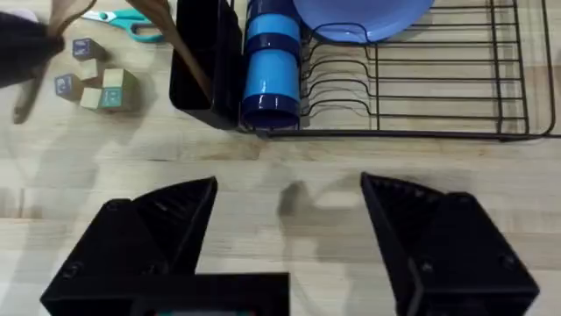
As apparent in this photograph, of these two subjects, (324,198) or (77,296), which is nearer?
(77,296)

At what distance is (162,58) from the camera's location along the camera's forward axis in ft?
1.67

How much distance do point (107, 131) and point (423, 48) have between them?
0.49 meters

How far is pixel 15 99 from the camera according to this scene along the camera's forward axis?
523 millimetres

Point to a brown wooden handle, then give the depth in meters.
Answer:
(180,44), 0.354 meters

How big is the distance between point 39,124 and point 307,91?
428 millimetres

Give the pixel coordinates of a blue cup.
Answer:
(273,71)

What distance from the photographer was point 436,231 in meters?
0.14

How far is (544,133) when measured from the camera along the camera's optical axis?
384 mm

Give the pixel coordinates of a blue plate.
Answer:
(359, 17)

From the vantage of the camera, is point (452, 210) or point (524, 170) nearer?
point (452, 210)

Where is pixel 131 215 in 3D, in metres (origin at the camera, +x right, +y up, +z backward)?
(-0.074, -0.030, -0.155)

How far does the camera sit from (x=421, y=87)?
0.46 meters

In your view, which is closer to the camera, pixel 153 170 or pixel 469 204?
pixel 469 204

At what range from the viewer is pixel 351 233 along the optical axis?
0.43 metres

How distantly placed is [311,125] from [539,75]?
32.0 centimetres

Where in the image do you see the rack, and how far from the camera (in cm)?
(438,96), 45.0 cm

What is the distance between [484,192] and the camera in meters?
0.42

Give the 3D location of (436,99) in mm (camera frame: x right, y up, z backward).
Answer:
(213, 76, -450)

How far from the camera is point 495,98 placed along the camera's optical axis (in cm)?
44.0

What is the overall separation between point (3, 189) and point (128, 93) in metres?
0.25
